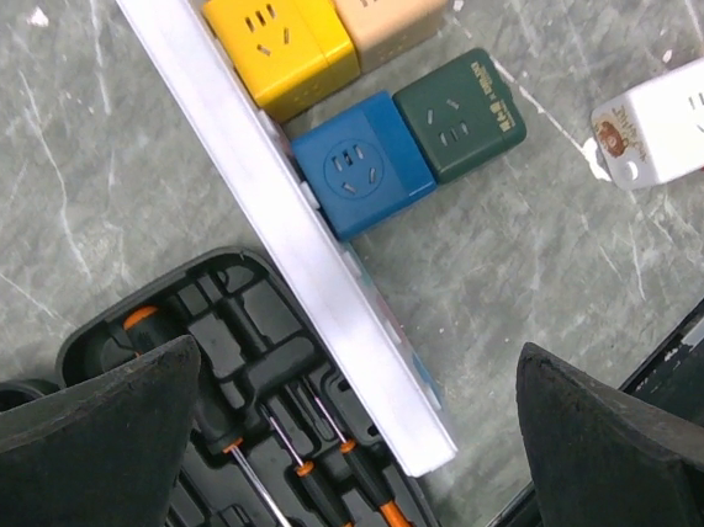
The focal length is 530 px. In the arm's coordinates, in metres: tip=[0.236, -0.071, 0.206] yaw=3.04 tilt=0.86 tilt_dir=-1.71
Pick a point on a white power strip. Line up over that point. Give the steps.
White power strip: at (321, 267)
Going straight down, the gripper lands at: (356, 316)
Offset right in the picture: about -0.019 m
Offset up in the picture: about 0.024 m
Picture right, in the arm's axes = (cos(yaw), sin(yaw)) = (cos(3.04), sin(3.04)) = (-0.995, 0.101)
Picture up, in the arm's axes = (-sin(yaw), cos(yaw)) = (-0.101, -0.995)
Move = offset right * picture right + offset up * picture up = -0.019 * (-0.995, 0.101) + 0.024 * (-0.101, -0.995) = (0.016, -0.026) m
Target = tip + move = (0.236, -0.071) + (0.016, -0.026) = (0.252, -0.097) m
Distance to move = sqrt(0.016^2 + (-0.026)^2) = 0.031 m
Lined up before moving (within 0.02 m)? 0.031 >= 0.02, so no
